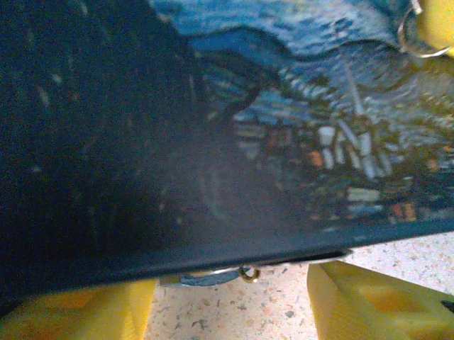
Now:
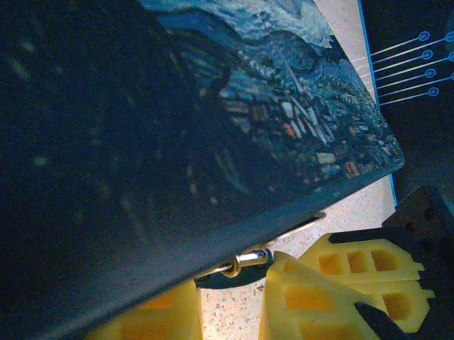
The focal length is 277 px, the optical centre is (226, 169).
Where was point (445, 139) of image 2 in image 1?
out of view
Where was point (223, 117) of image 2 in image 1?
moved
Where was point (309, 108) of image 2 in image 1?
moved
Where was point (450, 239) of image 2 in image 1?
out of view
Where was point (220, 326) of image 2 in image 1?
out of view
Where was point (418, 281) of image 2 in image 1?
out of view
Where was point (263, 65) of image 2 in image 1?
moved
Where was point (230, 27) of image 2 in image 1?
moved
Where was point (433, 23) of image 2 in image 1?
out of view
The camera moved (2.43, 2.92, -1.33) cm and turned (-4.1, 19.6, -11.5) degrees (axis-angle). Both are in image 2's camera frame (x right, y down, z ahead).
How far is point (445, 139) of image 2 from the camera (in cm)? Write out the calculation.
Match in image 1: out of view, so can't triangulate
Depth by eye ≈ 54.7 cm
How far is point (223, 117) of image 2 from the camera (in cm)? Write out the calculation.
Match in image 1: it moved, so can't triangulate
Depth by eye ≈ 6.2 cm
